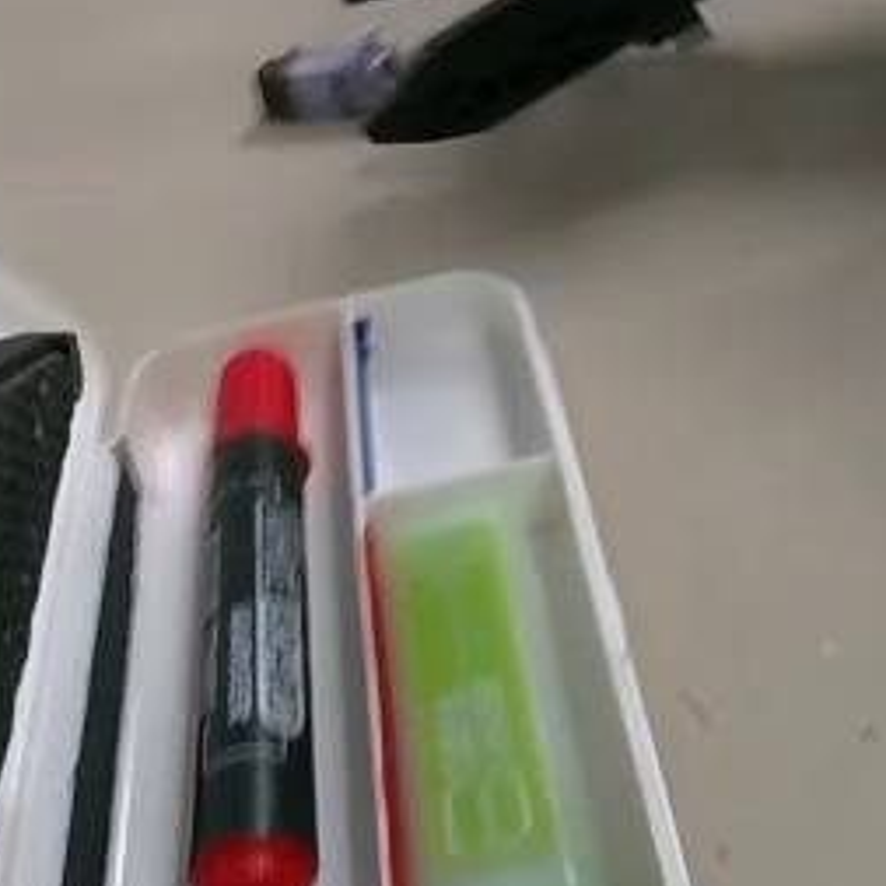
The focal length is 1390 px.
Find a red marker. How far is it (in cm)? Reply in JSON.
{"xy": [253, 852], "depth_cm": 19.8}
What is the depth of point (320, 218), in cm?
36.1
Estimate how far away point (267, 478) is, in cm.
26.3
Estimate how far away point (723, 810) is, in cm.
20.3
